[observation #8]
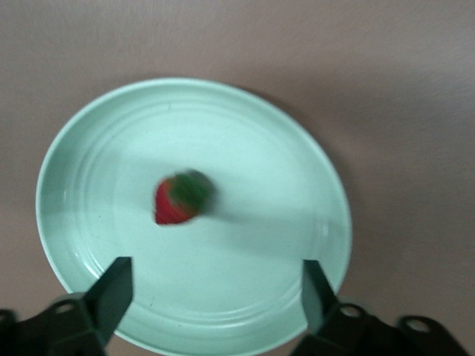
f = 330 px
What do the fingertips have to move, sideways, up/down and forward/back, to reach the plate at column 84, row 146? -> 3.4 in left, 2.6 in up and 1.8 in forward in the hand's frame.
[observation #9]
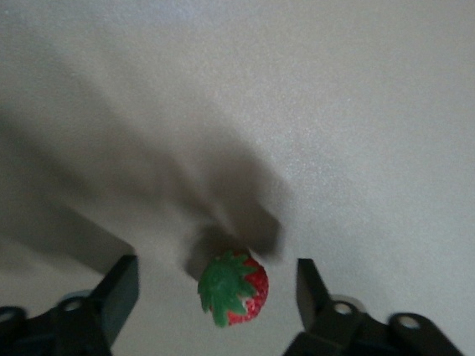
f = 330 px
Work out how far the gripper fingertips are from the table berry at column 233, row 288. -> roughly 1.4 in
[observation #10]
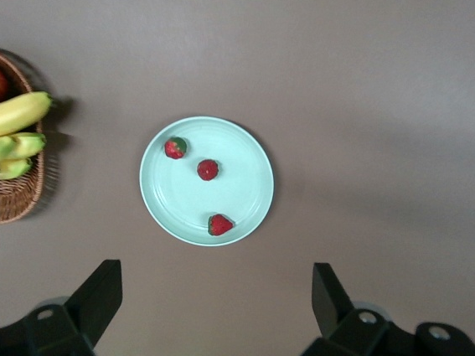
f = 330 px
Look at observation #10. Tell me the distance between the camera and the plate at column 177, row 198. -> The camera is 20.0 in from the plate at column 177, row 198.
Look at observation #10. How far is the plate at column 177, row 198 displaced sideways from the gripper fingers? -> Close to 3.4 in left.
